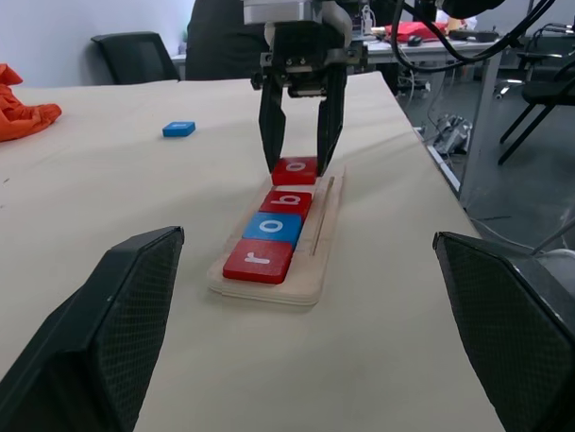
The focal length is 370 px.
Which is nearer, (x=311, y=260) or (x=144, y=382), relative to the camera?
(x=144, y=382)

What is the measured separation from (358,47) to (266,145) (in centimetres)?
8.9

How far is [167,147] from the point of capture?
417mm

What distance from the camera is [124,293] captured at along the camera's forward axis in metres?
0.064

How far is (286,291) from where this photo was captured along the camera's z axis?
6.99 inches

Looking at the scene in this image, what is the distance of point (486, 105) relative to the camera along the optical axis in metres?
1.116

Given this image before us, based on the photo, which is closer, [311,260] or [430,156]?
[311,260]

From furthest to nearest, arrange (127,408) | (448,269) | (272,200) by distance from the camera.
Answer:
(272,200), (448,269), (127,408)

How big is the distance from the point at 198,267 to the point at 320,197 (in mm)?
95

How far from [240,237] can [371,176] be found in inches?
5.64

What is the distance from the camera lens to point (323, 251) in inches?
8.07

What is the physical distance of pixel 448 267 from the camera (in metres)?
0.097

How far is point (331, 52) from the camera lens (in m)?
0.248

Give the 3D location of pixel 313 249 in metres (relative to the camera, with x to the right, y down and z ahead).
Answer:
(0.015, 0.019, 0.208)

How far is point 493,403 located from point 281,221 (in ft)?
0.519

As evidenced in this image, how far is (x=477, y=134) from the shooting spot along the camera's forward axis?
1.170 m

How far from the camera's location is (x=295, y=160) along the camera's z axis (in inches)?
10.97

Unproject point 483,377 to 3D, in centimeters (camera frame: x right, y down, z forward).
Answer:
(4.2, 3.4, 7.9)

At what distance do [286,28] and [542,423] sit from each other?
243 millimetres

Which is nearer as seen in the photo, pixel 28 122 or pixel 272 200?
pixel 272 200

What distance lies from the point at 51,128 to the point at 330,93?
45.9cm

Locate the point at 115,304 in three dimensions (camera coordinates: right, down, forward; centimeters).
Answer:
(-2.9, 1.5, 6.2)

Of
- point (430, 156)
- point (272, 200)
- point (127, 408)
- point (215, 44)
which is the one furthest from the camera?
point (215, 44)
